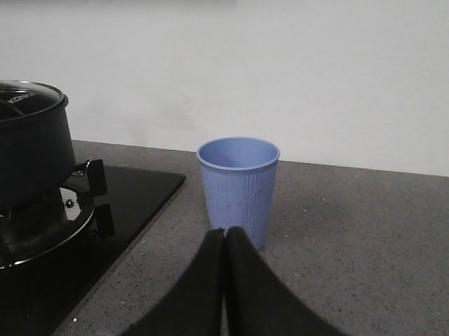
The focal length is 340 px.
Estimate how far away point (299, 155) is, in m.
0.56
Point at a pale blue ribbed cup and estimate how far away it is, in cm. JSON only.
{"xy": [253, 157], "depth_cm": 37.2}
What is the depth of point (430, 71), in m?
0.47
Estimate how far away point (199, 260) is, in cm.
8.7
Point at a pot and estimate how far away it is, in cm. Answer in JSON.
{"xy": [36, 150], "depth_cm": 33.2}
